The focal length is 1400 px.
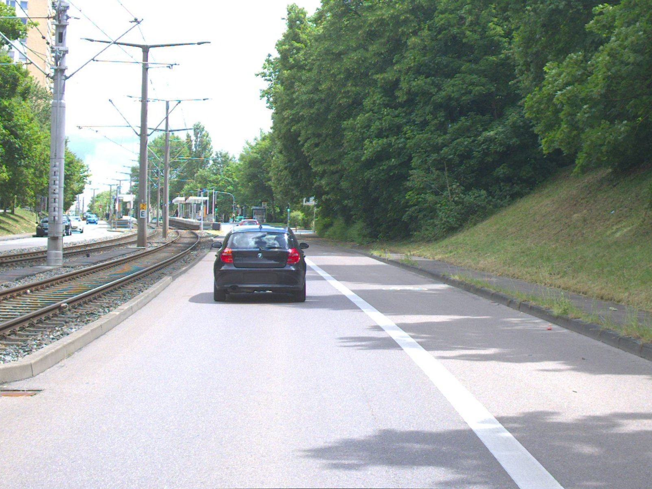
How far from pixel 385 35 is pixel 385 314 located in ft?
151

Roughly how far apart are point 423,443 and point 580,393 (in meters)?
3.10

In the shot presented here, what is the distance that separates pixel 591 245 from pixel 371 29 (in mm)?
33640

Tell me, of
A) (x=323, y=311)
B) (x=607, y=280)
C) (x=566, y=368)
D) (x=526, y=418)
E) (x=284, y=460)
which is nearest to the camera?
(x=284, y=460)

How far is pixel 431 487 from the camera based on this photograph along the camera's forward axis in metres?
8.18

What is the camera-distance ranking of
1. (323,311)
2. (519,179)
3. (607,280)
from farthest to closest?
(519,179), (607,280), (323,311)

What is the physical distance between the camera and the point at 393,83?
214 feet

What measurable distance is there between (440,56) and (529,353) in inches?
1855

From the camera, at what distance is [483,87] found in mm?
59045

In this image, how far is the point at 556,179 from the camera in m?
58.5

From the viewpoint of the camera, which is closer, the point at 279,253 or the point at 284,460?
the point at 284,460

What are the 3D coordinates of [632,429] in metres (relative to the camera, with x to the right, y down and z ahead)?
(2.28, 1.37, 10.42)

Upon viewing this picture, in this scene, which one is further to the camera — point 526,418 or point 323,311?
point 323,311

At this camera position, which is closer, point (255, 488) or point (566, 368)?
point (255, 488)

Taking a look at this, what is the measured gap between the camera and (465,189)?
194 ft

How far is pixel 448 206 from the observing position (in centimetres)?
6058

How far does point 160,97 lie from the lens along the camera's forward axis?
6984 cm

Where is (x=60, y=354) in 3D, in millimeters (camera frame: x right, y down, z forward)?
(-2721, 1118, 14317)

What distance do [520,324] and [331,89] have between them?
53953 millimetres

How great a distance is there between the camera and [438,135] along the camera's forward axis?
60.3 meters

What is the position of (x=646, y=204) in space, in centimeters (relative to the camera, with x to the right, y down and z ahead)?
(864, -108, 3771)

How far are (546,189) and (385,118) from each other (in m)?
10.4

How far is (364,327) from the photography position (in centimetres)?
2003
